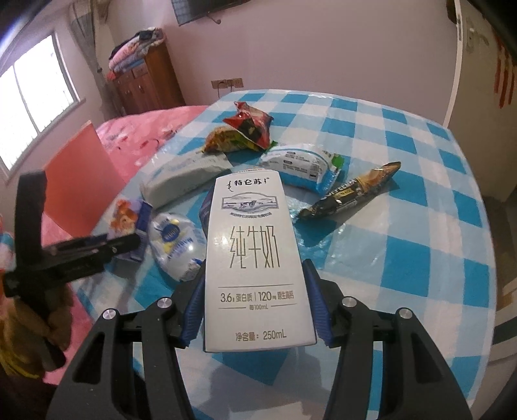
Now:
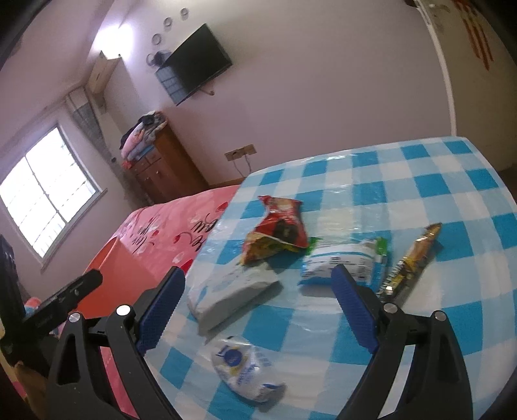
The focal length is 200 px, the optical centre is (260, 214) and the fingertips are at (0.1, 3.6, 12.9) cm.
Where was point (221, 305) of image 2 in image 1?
[172, 183]
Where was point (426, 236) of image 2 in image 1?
[383, 168]
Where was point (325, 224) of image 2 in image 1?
[289, 137]
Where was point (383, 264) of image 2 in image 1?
[336, 176]
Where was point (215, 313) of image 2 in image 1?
[164, 190]
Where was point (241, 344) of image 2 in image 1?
[181, 221]
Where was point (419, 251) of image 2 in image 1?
[374, 177]
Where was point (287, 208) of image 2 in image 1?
[258, 116]
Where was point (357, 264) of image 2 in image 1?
[311, 161]
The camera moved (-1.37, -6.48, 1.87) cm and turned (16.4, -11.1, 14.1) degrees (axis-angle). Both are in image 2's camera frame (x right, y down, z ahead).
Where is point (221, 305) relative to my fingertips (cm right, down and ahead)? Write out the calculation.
Match in image 1: (172, 183)
Lens distortion: too large to triangulate
Depth by eye ≈ 23.4 cm
Right of the camera ≈ -4.9 cm
Down from the camera ≈ 11.7 cm
From the fingertips = (right, down, depth) − fingertips = (-4.9, 11.7, 23.4) − (0.1, 3.6, 12.9) = (-5.0, 8.1, 10.5) cm
Would the fingertips close on that exact spot? no
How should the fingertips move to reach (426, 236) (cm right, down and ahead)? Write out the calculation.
Match in image 1: (383, 168)
Lens distortion: too large to triangulate
Depth by eye ≈ 16.7 cm
Right of the camera ≈ 18.9 cm
Down from the camera ≈ 2.5 cm
From the fingertips = (right, down, depth) − fingertips = (18.9, 2.5, 16.7) − (0.1, 3.6, 12.9) = (18.8, -1.1, 3.8) cm
Would the fingertips close on that exact spot? no
